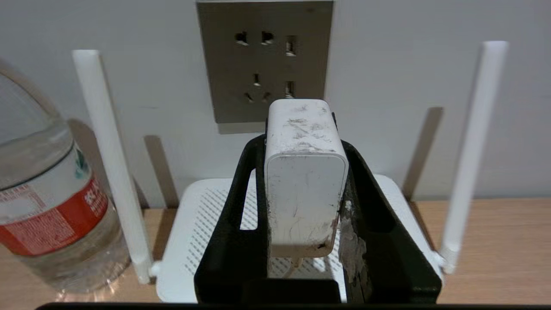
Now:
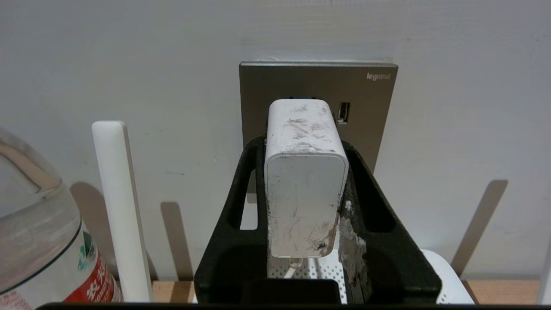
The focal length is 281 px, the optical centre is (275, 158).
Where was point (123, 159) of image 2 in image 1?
[102, 82]
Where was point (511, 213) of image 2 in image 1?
[450, 139]
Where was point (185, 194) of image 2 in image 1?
[165, 127]
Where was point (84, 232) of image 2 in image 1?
[77, 150]
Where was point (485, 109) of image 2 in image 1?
[418, 41]
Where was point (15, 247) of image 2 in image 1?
[23, 151]
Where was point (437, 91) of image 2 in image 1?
[374, 24]
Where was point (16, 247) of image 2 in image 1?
[24, 151]
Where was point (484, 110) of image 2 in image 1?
[417, 42]
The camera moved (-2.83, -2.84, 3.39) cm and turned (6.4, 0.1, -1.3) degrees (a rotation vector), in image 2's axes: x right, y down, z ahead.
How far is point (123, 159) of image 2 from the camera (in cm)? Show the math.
In image 1: (102, 82)
Lens distortion: small
With the camera's turn undone = (102, 82) rotated by (-6.4, -0.1, 1.3) degrees = (107, 111)
Shift in y = 111 - 159 = -48 px
Pixels from centre = 111 - 158 = -47 px
Depth = (focal length · move down - pixels from centre · move ahead) / shift = (281 · (-2.84) - (-47) · 3.39) / (-48) = (-798.04 - (-159.33)) / (-48) = -638.71 / (-48) = 13.3 cm
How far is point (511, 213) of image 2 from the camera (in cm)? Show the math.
In image 1: (450, 139)
Lens distortion: small
With the camera's turn undone = (450, 139) rotated by (-6.4, -0.1, 1.3) degrees = (449, 174)
Shift in x = 449 - 511 = -62 px
Pixels from centre = 449 - 275 = 174 px
Depth = (focal length · move right - pixels from centre · move ahead) / shift = (281 · (-2.83) - 174 · 3.39) / (-62) = (-795.23 - 589.86) / (-62) = -1385.09 / (-62) = 22.3 cm
